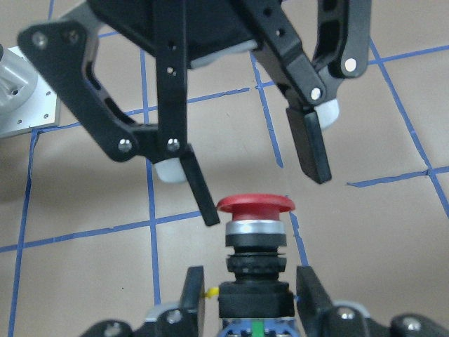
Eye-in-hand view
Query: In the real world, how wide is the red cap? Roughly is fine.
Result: 12 millimeters
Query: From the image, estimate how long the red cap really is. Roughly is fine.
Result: 39 millimeters
